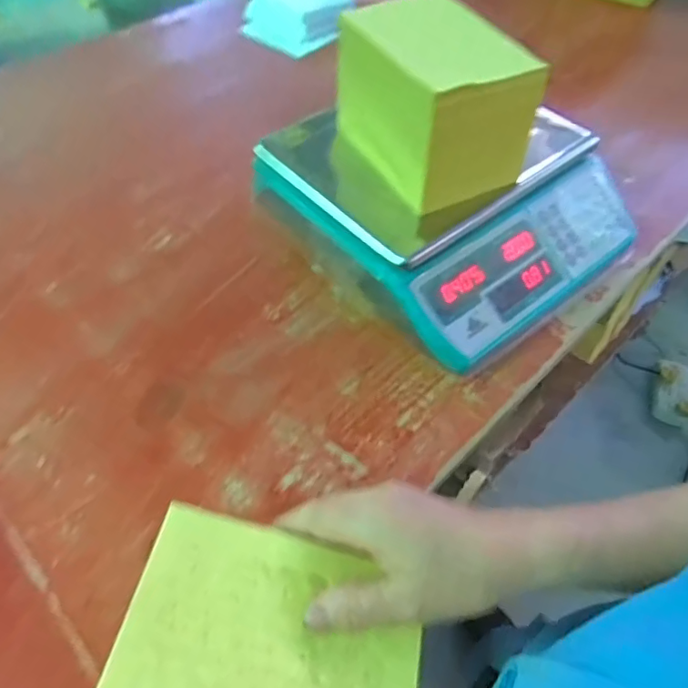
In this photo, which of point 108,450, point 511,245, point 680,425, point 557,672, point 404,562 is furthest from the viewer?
point 680,425

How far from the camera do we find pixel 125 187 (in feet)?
2.229

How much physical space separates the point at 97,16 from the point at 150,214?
2.299 m

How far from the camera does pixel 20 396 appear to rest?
49.4cm

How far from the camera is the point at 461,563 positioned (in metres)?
0.291

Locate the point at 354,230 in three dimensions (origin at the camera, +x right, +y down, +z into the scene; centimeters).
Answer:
(1.0, -10.3, 48.9)

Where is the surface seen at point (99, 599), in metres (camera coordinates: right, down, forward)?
(-0.182, 0.190, 0.400)

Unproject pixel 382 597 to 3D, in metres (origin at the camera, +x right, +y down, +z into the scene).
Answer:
(0.021, 0.138, 0.291)

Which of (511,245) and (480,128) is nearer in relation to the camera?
(480,128)

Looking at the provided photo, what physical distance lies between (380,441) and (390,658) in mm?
195

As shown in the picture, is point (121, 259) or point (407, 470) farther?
point (121, 259)

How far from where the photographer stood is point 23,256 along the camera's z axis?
593 mm

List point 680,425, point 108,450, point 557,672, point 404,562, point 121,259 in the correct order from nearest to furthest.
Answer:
point 557,672 < point 404,562 < point 108,450 < point 121,259 < point 680,425

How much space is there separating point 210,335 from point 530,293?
0.317 m

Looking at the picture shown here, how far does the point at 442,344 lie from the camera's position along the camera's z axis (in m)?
0.487

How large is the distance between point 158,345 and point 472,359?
30.2 cm

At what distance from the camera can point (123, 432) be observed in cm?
47.9

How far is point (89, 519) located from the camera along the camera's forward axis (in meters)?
0.435

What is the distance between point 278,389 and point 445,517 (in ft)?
0.765

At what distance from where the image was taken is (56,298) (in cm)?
56.2

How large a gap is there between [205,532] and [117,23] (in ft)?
8.697

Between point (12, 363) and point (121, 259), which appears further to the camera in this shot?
point (121, 259)

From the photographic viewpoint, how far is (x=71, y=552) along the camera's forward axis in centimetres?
41.8
